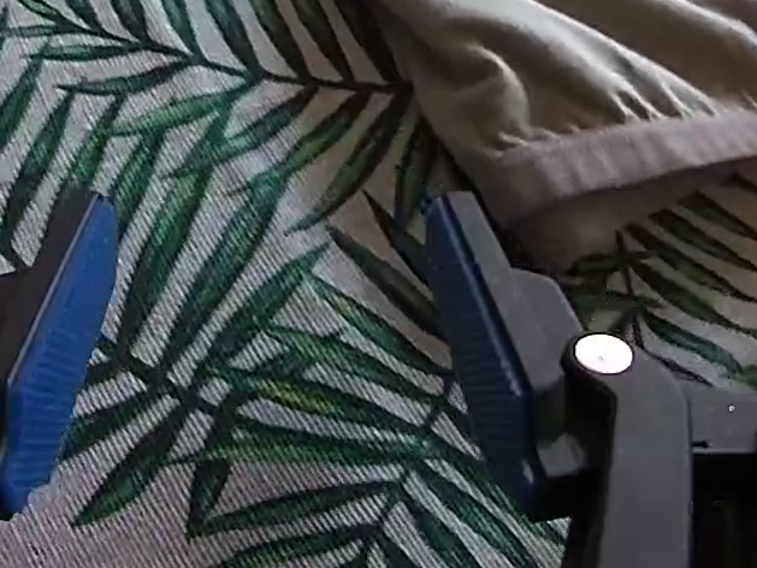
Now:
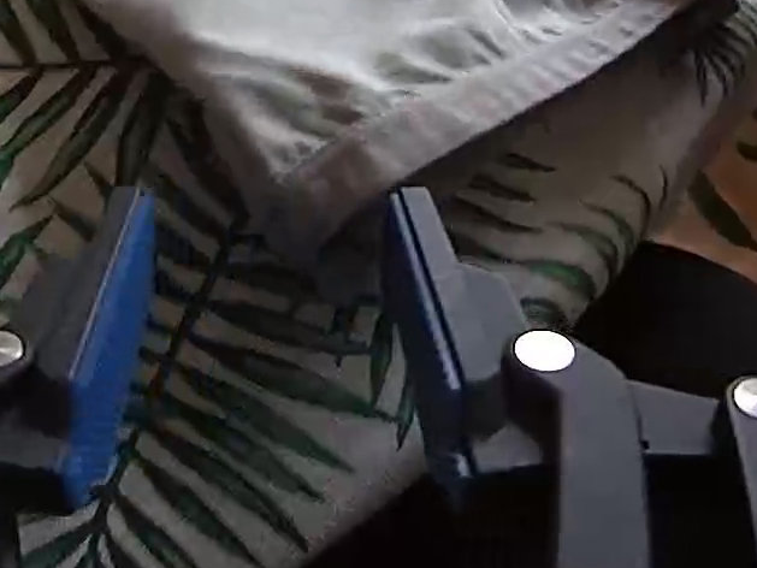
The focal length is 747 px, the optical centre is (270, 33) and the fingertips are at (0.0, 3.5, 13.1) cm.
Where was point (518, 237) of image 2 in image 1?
[745, 305]
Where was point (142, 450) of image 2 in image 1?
[410, 490]
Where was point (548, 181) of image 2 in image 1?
out of view
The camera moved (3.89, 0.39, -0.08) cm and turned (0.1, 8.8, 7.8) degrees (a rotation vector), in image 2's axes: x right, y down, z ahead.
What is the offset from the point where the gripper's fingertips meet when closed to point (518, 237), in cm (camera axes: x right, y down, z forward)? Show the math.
Same point in image 1: (745, 305)
Lens distortion: too large to triangulate
Estimated depth: about 15.1 cm
Right of the camera: about 5.4 cm
Down from the camera: about 4.4 cm
Offset = (right, down, depth) - fingertips = (5.4, 4.4, 15.1) - (0.0, 3.5, 13.1) = (5.4, 0.9, 2.0) cm
Between the fingers? no
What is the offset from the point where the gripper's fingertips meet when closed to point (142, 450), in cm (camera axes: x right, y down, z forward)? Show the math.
Same point in image 1: (410, 490)
Lens distortion: too large to triangulate
Estimated depth: about 11.2 cm
Right of the camera: about -2.2 cm
Down from the camera: about 7.1 cm
Offset = (right, down, depth) - fingertips = (-2.2, 7.1, 11.2) - (0.0, 3.5, 13.1) = (-2.2, 3.6, -1.9) cm
Between the fingers? no
